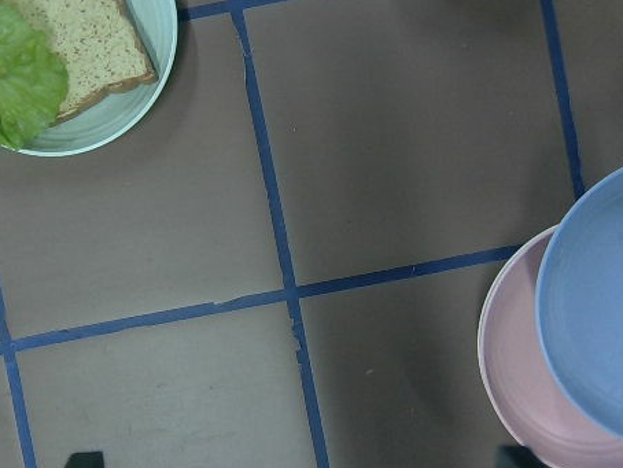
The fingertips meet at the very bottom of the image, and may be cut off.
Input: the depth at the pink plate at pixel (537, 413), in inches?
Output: 20.0 inches.
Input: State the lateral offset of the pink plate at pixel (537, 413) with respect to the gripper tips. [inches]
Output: Roughly 8.5 inches to the right.
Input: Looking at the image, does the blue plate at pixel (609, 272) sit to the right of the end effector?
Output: Yes.
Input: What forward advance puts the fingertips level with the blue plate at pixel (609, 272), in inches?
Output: I'd say 13.6 inches.
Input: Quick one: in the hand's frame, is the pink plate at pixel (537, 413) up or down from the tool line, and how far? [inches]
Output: Shift 4.9 inches down.
